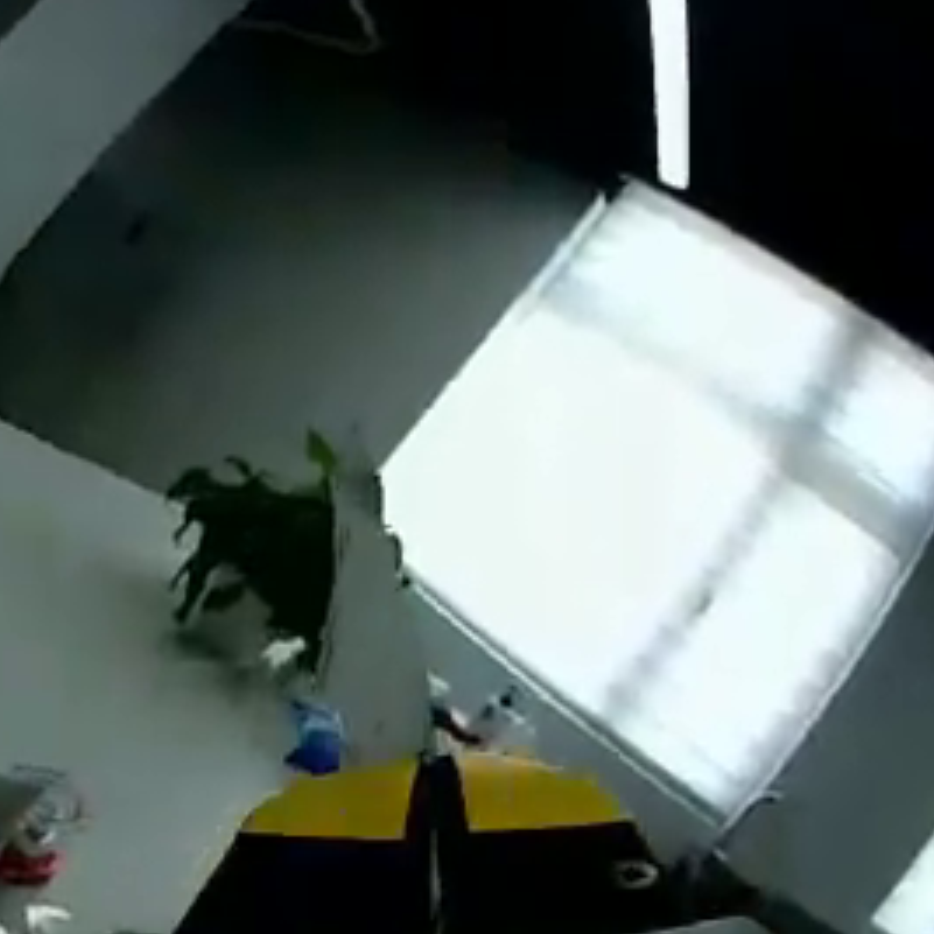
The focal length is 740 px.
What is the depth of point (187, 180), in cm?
351.9
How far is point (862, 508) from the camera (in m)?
2.249
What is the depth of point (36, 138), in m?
2.610
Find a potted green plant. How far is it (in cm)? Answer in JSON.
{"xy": [250, 582], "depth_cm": 103.4}
